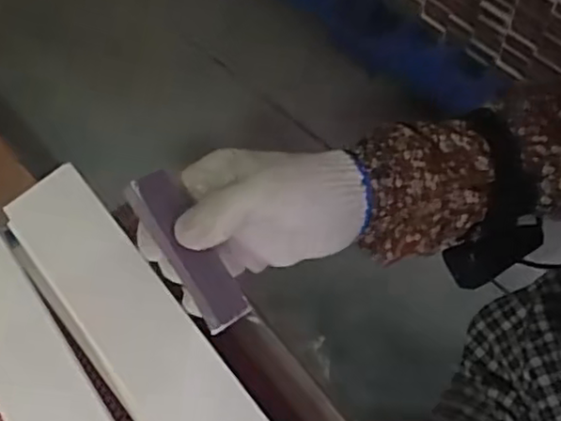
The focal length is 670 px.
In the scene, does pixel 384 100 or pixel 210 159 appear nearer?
pixel 210 159

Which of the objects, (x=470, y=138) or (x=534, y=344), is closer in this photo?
(x=470, y=138)

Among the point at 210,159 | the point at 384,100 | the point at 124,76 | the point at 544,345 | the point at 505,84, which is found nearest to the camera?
the point at 210,159

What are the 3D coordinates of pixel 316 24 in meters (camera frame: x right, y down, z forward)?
(0.072, -0.377, 1.362)

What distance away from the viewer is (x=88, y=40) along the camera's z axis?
61.24 inches

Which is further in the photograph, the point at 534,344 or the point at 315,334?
the point at 315,334

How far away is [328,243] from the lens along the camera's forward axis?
1.414ft

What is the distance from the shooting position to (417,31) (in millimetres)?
1245

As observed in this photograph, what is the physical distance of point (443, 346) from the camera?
1.179 meters

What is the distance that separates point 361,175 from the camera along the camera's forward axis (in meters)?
0.418

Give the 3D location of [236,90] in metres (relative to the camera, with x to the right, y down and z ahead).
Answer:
(-0.103, -0.279, 1.552)

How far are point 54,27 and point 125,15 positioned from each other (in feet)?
0.613

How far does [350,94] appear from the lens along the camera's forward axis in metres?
1.342

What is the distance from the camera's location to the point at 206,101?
1583 mm

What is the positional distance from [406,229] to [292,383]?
0.461 feet

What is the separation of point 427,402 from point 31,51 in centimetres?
118.3

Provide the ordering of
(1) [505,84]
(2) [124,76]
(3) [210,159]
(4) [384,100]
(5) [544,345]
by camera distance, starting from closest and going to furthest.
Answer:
(3) [210,159]
(5) [544,345]
(1) [505,84]
(4) [384,100]
(2) [124,76]

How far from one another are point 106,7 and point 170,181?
1212mm

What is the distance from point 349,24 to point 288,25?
0.443ft

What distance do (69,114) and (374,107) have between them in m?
0.823

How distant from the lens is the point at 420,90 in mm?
1294

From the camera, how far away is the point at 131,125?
171.3cm

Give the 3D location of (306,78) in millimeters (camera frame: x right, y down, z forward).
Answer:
(53, -267, 1357)
